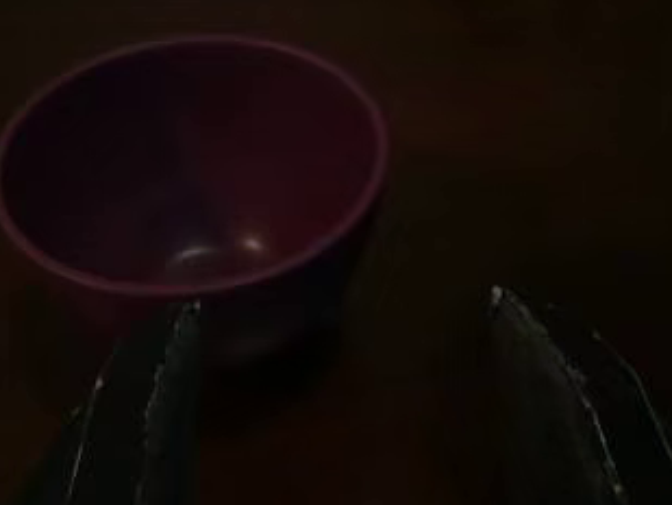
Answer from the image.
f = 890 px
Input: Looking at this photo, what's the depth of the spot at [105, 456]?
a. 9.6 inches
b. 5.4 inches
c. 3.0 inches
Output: c
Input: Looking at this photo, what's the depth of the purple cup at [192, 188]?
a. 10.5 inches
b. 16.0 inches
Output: a
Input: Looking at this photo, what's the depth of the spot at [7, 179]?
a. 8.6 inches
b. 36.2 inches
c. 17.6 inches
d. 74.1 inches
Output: a
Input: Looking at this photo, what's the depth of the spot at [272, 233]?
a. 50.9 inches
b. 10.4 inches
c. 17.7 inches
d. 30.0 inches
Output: b
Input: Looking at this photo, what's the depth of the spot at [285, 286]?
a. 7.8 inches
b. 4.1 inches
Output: a
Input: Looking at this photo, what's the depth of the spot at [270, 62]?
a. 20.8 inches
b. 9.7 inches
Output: b
